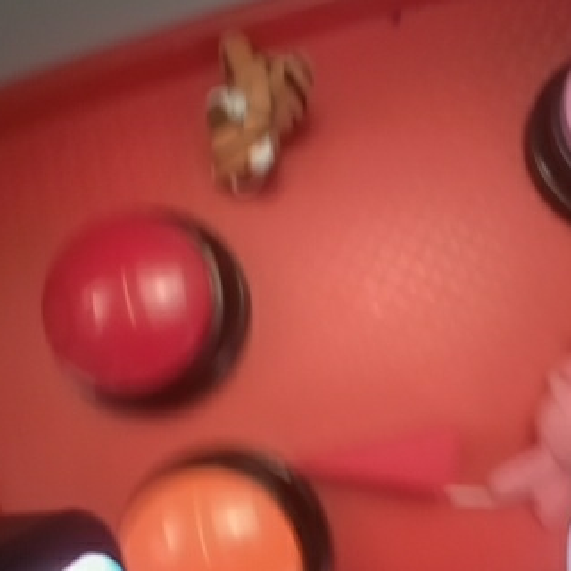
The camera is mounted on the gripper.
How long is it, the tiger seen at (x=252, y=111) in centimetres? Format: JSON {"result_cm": 5.8}
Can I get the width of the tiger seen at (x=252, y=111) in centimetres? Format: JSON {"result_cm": 3.8}
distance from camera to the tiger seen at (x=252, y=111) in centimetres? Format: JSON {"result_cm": 23.5}
